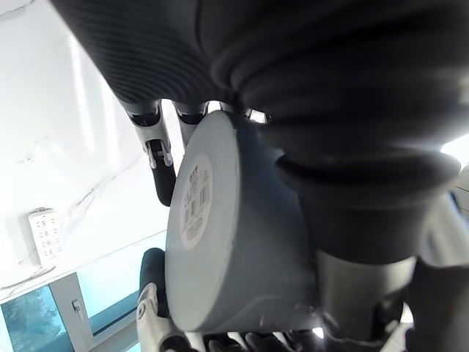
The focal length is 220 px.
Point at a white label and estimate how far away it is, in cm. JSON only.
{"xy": [199, 183], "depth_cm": 10.0}
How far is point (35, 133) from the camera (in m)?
0.559
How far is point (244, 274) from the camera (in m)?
0.070
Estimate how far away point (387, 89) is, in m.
0.041
